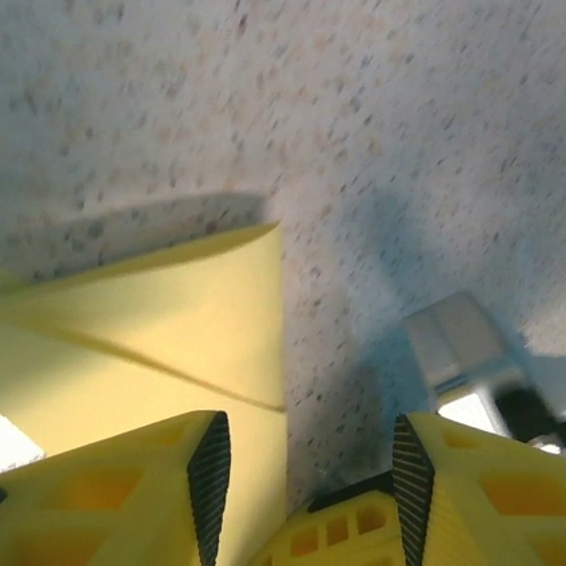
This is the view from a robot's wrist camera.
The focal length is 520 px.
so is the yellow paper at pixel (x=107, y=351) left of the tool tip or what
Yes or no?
yes
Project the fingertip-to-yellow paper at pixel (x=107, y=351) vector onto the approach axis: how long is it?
1 inch
